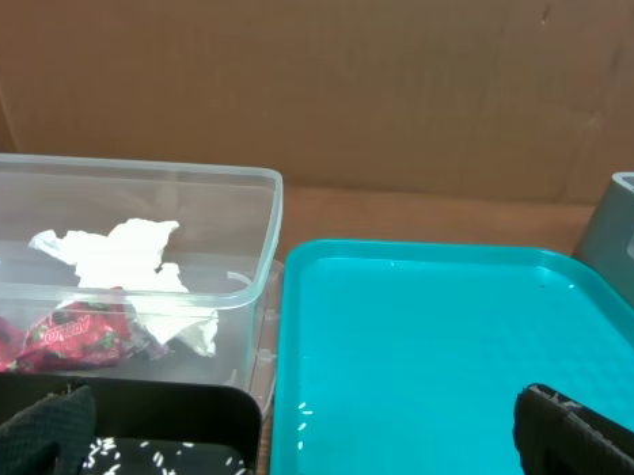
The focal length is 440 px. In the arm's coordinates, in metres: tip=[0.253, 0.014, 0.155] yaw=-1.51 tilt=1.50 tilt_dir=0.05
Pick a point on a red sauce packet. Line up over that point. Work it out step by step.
Red sauce packet: at (86, 337)
Where the gripper would land: below the picture
Offset right in the picture: about -0.119 m
Offset up in the picture: about 0.125 m
Picture right, in the arm's axes = (cos(yaw), sin(yaw)) = (cos(-1.51), sin(-1.51)) = (0.061, -0.998)
Picture up, in the arm's axes = (-sin(yaw), cos(yaw)) = (0.998, 0.061)
Move = offset right * picture right + offset up * picture up = -0.119 * (0.061, -0.998) + 0.125 * (0.998, 0.061) = (0.117, 0.126) m
Goal = tip + move = (0.253, 0.014) + (0.117, 0.126) = (0.370, 0.140) m
Distance to move = sqrt(0.117^2 + 0.126^2) = 0.172 m
Already lined up (within 0.02 m)? 0.172 >= 0.02, so no
